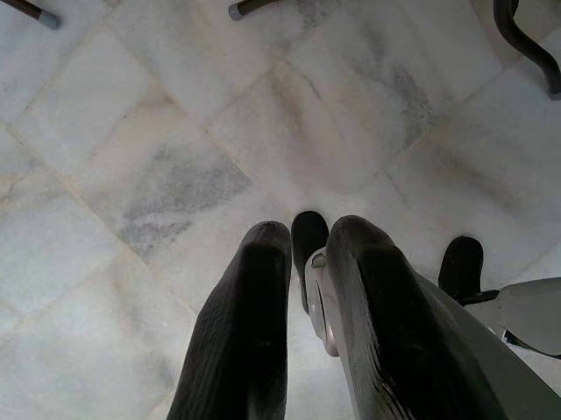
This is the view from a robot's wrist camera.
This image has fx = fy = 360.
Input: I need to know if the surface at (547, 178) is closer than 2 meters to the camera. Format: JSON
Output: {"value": true}
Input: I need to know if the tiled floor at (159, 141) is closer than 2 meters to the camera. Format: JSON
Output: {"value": true}
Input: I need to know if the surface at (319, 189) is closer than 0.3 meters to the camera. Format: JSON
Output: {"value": false}
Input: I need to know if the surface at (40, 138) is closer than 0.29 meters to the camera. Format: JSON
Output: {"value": false}
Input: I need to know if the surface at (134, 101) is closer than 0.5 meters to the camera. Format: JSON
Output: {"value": false}
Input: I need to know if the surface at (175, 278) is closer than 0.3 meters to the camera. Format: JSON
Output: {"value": false}
